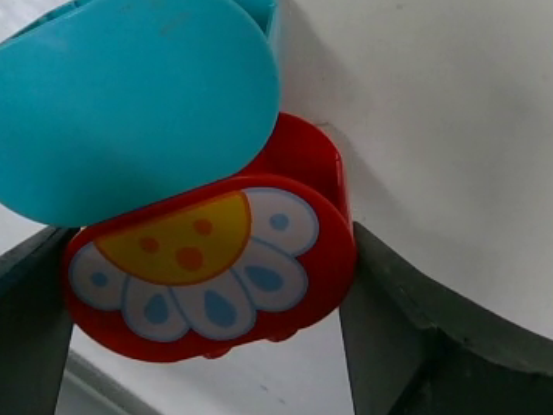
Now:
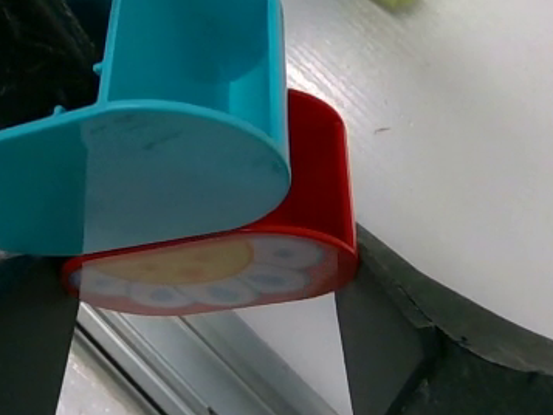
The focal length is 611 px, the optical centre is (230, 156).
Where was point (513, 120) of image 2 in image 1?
[547, 105]
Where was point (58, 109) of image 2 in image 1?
moved
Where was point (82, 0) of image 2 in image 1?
moved
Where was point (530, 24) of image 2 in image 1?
out of view
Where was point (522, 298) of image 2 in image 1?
hidden
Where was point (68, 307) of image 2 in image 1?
on the gripper
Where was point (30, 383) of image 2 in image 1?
on the gripper
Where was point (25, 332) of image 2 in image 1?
on the gripper
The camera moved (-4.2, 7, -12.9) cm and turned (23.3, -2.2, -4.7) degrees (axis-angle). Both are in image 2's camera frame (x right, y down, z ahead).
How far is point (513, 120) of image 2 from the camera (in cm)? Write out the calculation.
Match in image 1: (547, 105)
Lens distortion: small
Corrected for the turn = (547, 105) rotated by (-23.3, 2.2, 4.7) degrees = (591, 393)
Disparity in y = 393 - 120 = 273 px
Pixels from centre = 393 - 156 = 237 px
Depth = (focal length * move down - pixels from centre * move ahead) / disparity = (611 * 7 - 237 * (-12.9)) / 273 = (4277 - (-3057.3)) / 273 = 7334.3 / 273 = 26.9 cm
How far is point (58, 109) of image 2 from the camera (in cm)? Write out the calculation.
Match in image 1: it moved, so can't triangulate
Estimated depth ≈ 8.0 cm
